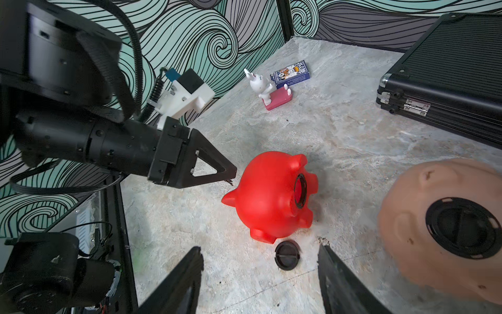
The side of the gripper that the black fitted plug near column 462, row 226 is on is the right.
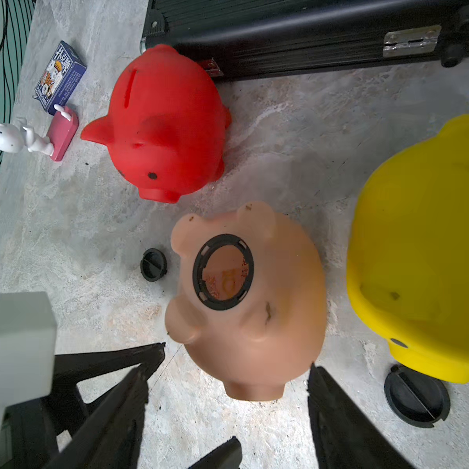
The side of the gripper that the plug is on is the right.
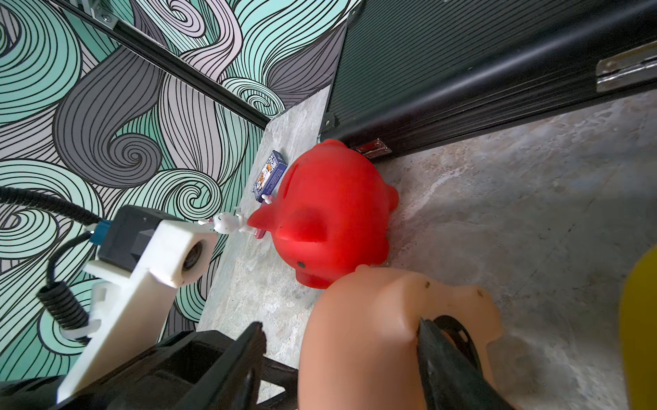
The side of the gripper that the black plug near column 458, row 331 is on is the right.
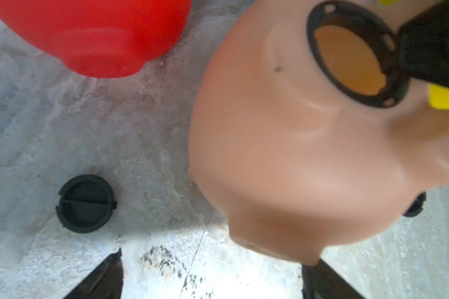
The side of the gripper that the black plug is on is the left.
